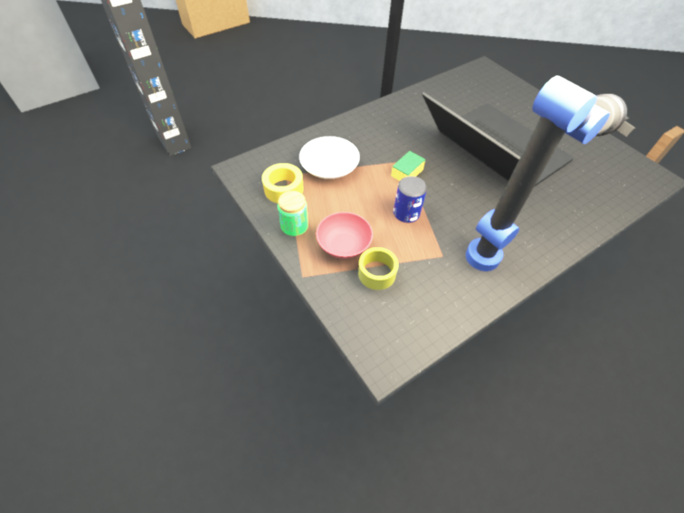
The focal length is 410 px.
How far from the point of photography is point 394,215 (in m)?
1.14

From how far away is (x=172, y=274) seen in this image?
186.0 cm

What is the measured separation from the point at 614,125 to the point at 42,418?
1.96m

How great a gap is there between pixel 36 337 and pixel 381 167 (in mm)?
1548

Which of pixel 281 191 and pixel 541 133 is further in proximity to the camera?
pixel 281 191

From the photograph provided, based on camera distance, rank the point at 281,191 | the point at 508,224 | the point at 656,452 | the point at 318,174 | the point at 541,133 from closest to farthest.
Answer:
the point at 541,133 < the point at 508,224 < the point at 281,191 < the point at 318,174 < the point at 656,452

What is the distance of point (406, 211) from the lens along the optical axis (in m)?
1.09

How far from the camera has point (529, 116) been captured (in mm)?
1417

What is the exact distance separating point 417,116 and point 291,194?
618 mm

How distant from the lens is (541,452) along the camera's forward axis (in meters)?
1.47

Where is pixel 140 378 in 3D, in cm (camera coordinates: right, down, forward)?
(-77.7, 47.0, 158.5)

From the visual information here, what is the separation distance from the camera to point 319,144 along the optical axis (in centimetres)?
127.1

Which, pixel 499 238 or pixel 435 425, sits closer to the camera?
pixel 499 238

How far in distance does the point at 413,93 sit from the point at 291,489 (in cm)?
142.6

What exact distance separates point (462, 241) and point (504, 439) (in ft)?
2.76

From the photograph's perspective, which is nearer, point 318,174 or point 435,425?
point 318,174

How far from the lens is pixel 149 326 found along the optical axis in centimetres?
171.2

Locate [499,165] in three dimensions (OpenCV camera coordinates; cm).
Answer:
(44.3, -25.7, 116.9)

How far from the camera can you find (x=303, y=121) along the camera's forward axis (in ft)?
8.25

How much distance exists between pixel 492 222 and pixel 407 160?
1.222ft

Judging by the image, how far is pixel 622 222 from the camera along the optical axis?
3.775ft

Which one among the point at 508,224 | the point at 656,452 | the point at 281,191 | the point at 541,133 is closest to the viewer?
the point at 541,133

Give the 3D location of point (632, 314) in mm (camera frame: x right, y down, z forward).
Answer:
(1250, 248, 1803)
